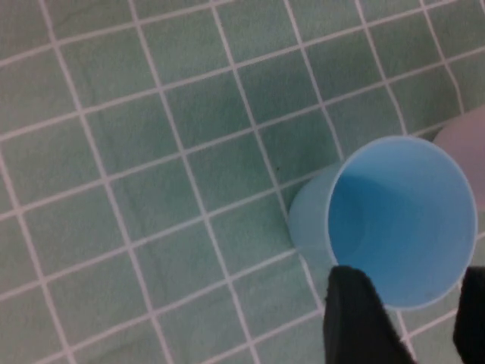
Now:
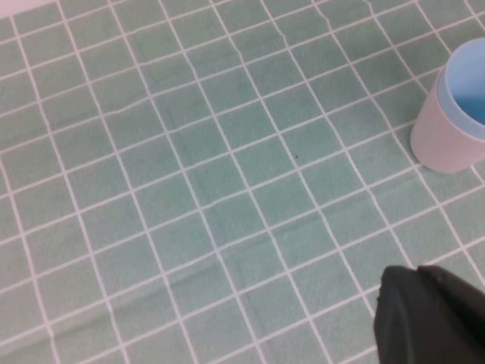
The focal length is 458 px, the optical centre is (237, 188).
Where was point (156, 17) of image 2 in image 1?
out of view
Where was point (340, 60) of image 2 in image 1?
out of view
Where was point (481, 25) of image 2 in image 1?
out of view
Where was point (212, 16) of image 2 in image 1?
out of view
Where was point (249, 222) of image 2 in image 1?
[191, 236]
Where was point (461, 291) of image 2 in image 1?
on the gripper
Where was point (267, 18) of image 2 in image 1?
out of view
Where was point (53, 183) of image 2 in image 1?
out of view
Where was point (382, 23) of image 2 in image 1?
out of view
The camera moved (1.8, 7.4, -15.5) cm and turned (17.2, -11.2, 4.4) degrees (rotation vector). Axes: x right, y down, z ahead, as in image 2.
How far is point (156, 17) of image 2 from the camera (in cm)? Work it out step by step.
Same point in image 1: out of view, so can't triangulate
Depth ≈ 49.2 cm
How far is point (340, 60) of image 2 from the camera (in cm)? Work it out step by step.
Same point in image 1: out of view, so can't triangulate
Depth ≈ 45.8 cm
